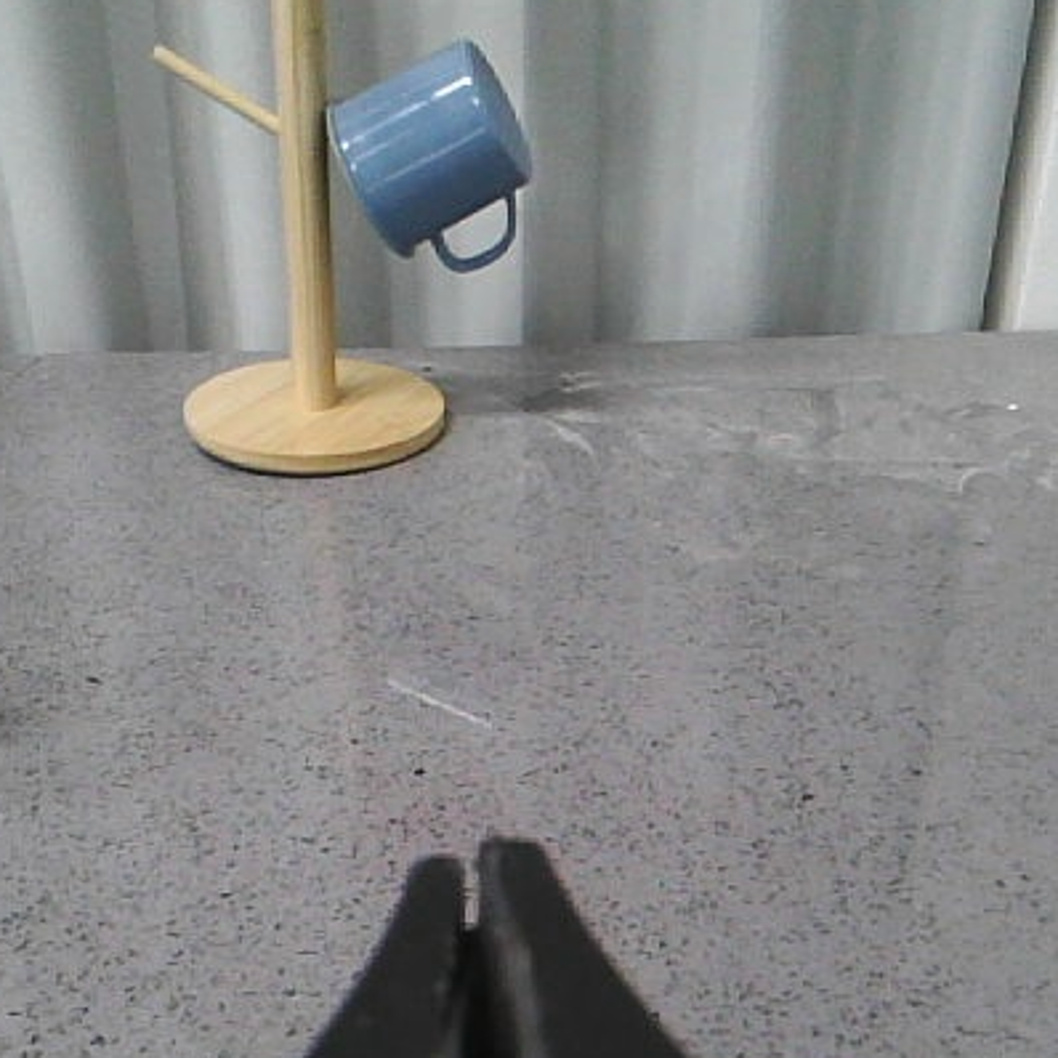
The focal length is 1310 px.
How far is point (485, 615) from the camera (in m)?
0.480
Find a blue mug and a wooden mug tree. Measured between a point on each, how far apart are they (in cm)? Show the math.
Blue mug: at (429, 144), depth ≈ 53.9 cm
Wooden mug tree: at (317, 410), depth ≈ 63.2 cm
Gap across the image ≈ 11.1 cm
Depth gap = 63.2 − 53.9 = 9.3 cm
Straight-line distance = √(gap across the image² + depth gap²) = √(11.1² + 9.3²) = 14.5 cm
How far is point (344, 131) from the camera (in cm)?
54.4
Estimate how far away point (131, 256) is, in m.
0.753
